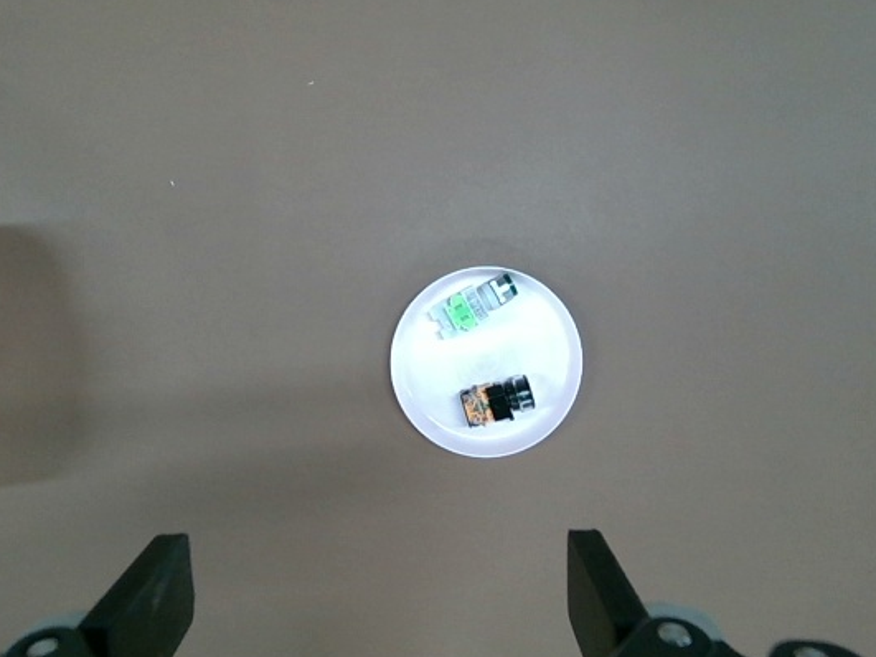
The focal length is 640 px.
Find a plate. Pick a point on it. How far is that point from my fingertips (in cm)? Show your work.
Where the fingertips would meet: pixel (379, 543), depth ≈ 16.4 cm
Plate: pixel (528, 337), depth ≈ 62.6 cm
Forward = object depth - fingertip depth = 62.6 - 16.4 = 46.2 cm
Right of the fingertips ≈ 11.6 cm
Down from the fingertips ≈ -3.4 cm
Total distance = √(forward² + right² + down²) = √(46.2² + 11.6² + (-3.4)²) = 47.8 cm
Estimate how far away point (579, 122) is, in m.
0.616
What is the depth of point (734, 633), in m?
0.639
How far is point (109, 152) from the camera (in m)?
0.620
